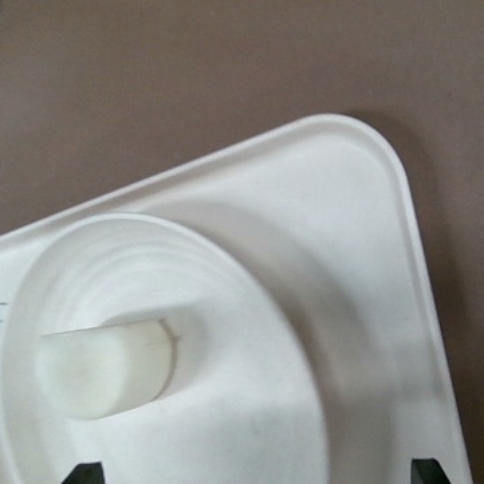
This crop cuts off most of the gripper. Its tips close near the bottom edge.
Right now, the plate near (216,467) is 10.4 cm from the gripper tips.
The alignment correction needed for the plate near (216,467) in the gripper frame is 2.7 cm left and 4.4 cm down.
